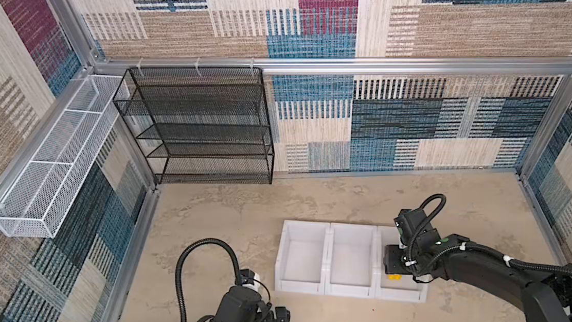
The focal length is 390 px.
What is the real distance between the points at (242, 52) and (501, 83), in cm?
67.8
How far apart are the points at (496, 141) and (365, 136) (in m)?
0.40
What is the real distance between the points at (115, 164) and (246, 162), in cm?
36.4
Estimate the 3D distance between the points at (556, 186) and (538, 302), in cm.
76.3
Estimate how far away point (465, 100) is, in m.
1.08
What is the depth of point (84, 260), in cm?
92.2
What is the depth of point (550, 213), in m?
1.14
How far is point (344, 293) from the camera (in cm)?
93.6
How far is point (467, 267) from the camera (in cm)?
63.8
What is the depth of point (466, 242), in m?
0.67
